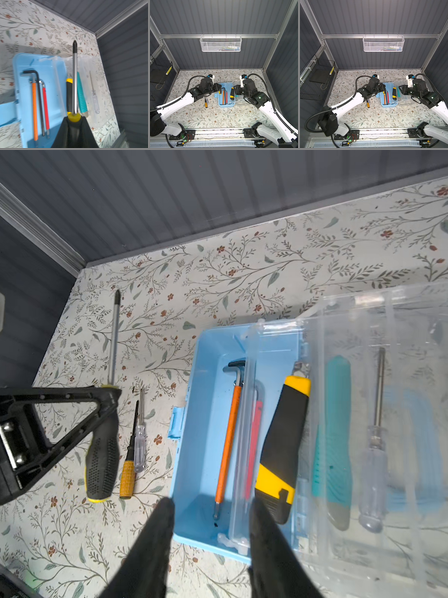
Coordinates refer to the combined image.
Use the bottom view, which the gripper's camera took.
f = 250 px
1. how much left or right till im lined up with the teal knife at (332, 441)
No need to be exact.
121 millimetres right
2. What is the depth gap between the gripper fingertips and the teal knife at (332, 441), along the approach direction only? No need to be exact.
126 millimetres
